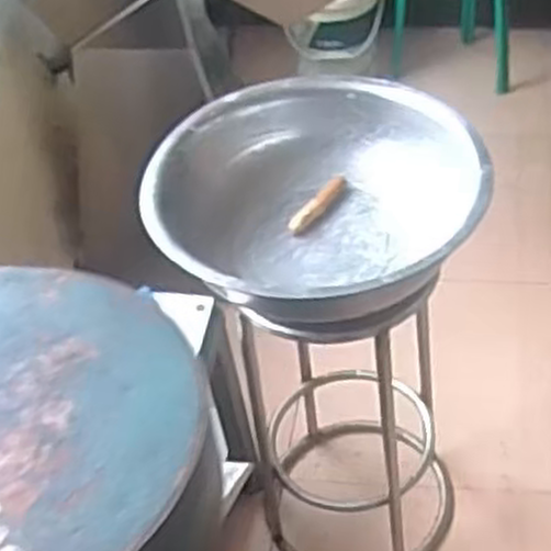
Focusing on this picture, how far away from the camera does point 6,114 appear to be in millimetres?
1813

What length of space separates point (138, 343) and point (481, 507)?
1268 mm

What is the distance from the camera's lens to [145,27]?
1778 mm

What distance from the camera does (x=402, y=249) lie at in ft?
3.823

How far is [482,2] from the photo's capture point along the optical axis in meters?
2.734

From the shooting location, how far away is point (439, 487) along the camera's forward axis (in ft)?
5.340

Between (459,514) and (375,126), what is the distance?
0.777 metres

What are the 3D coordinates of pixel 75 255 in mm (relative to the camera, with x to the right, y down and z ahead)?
(-432, -39, 1986)

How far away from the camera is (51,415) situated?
1.591ft

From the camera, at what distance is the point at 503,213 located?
2263 mm

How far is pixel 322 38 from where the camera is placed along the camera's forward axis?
251.2cm

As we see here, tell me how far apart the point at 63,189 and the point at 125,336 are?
4.832 ft

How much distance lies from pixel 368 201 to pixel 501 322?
74.8 cm

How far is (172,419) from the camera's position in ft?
1.551

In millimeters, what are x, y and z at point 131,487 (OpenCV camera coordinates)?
(-72, 107, 439)

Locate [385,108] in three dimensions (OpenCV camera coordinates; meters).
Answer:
(0.162, -0.240, 1.273)
